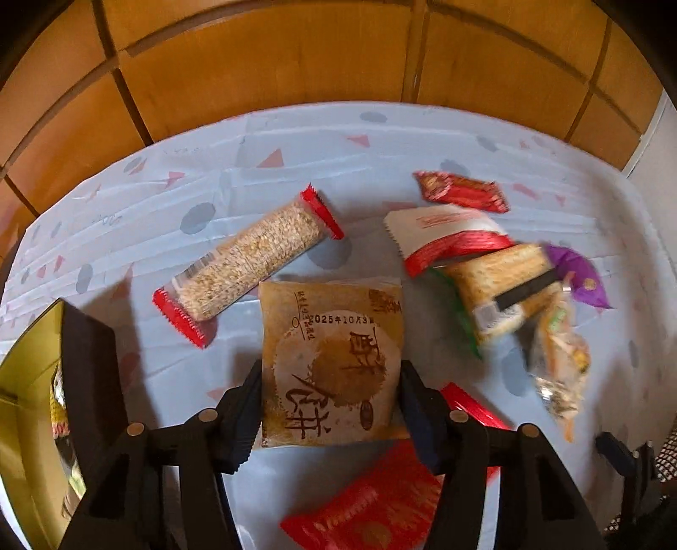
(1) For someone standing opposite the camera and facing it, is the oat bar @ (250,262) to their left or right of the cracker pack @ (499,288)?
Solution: right
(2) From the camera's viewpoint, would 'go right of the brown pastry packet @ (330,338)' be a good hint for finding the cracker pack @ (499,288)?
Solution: yes
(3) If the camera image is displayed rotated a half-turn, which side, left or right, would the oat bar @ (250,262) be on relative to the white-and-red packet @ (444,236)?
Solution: right
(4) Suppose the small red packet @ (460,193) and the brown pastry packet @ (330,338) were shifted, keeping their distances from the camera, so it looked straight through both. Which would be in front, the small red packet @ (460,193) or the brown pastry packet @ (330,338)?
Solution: the brown pastry packet
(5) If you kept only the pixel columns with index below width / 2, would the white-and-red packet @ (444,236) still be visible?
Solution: no
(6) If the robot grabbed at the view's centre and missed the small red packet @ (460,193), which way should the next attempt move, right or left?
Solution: right
